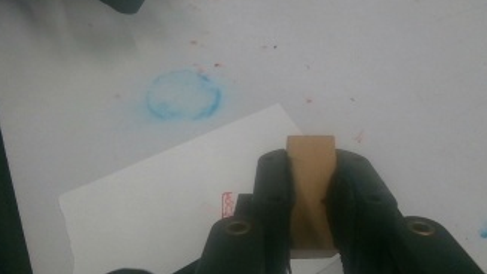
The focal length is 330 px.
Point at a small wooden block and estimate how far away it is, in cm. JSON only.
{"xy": [312, 191], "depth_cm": 9.8}
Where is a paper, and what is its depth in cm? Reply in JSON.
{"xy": [154, 206], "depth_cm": 17.7}
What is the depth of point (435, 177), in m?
0.208
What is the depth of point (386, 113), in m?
0.230
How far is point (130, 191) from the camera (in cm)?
18.0
